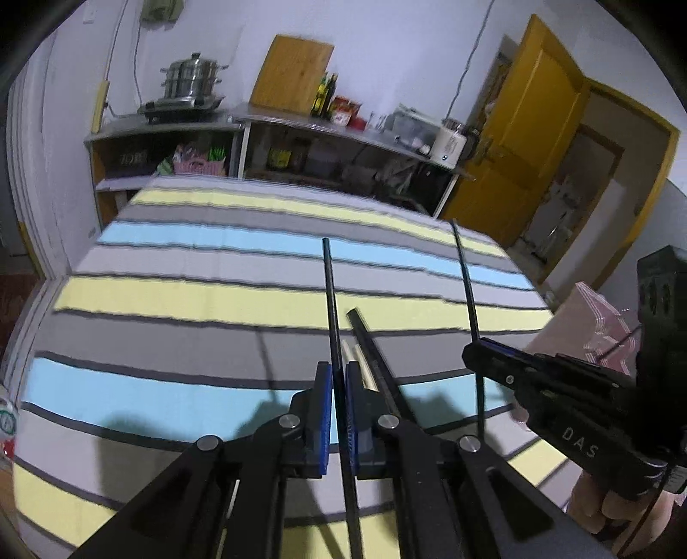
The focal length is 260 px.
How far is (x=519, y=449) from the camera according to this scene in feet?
0.600

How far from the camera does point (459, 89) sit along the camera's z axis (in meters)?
1.056

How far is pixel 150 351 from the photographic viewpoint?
15.6 cm

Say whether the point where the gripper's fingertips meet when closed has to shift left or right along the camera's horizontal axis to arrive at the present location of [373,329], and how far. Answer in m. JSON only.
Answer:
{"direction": "right", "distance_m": 0.030}

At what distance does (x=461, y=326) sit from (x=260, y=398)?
22.7cm

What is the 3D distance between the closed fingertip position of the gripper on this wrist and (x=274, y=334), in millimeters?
91

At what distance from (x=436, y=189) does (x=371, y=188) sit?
0.346 m

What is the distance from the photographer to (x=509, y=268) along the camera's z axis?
1.507ft

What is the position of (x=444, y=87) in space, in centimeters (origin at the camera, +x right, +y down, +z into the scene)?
(58.8, -120.6, 105.0)

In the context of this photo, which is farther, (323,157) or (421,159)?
(323,157)

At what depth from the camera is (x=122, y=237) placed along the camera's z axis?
217 millimetres

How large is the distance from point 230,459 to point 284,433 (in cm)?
1.9

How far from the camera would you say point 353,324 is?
0.236m

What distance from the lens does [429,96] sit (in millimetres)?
1091

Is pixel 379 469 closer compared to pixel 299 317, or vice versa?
pixel 379 469

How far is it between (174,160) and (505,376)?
1147 millimetres

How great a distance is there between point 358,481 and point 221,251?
24.1 centimetres

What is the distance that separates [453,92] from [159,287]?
1688 mm

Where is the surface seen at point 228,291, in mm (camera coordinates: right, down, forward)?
(-100, -7, 218)

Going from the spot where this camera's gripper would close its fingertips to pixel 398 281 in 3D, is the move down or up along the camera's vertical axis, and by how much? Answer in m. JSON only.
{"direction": "up", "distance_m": 0.056}

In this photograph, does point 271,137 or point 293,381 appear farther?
point 271,137

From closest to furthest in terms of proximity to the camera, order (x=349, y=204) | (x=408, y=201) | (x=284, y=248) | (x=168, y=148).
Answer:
(x=284, y=248), (x=349, y=204), (x=168, y=148), (x=408, y=201)

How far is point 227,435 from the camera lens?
0.140m

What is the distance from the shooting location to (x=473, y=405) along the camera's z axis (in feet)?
0.685

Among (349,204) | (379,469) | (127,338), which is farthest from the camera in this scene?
(349,204)

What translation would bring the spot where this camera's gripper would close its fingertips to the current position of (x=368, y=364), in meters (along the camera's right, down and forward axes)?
(0.022, 0.018, 0.080)

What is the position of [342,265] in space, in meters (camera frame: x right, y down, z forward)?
(0.001, -0.037, 0.291)
